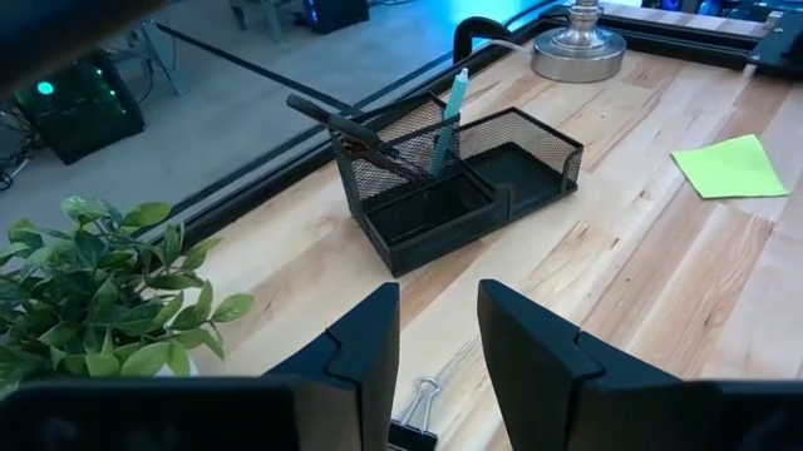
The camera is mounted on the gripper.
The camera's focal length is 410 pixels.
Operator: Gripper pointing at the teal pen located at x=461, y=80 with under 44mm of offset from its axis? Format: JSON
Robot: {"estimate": false}
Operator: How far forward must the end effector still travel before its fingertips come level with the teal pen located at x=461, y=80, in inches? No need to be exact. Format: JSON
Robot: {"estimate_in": 10}
